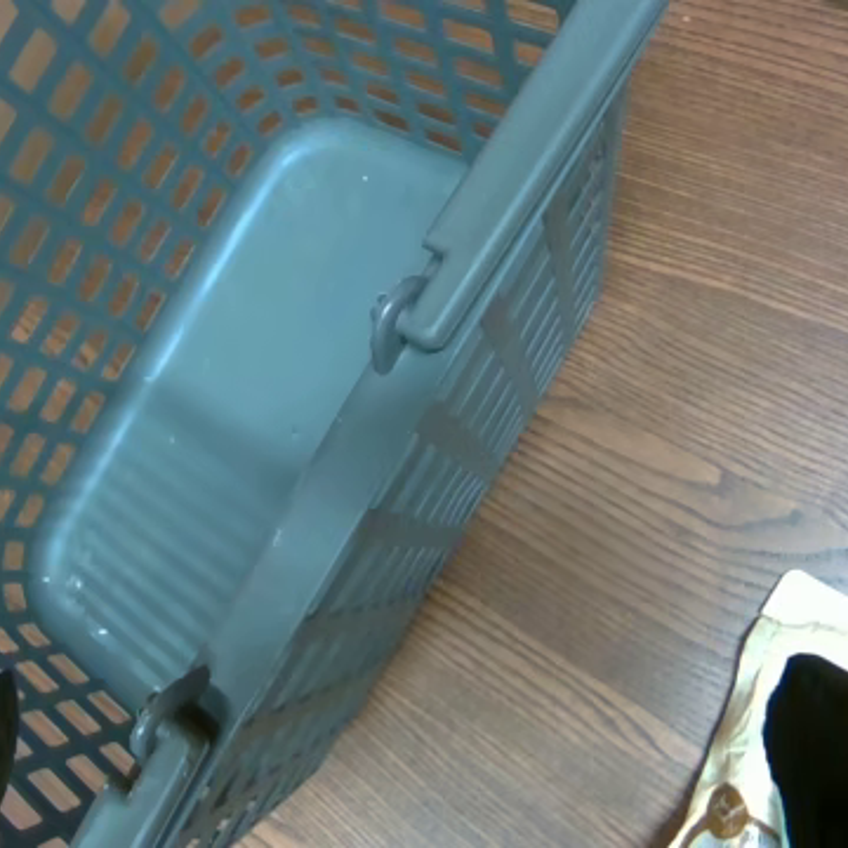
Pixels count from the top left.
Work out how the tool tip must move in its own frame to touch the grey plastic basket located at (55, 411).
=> left: 7.3in / down: 4.6in / forward: 13.2in
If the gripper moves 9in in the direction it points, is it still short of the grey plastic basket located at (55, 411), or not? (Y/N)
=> Y
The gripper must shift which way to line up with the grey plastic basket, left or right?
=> left
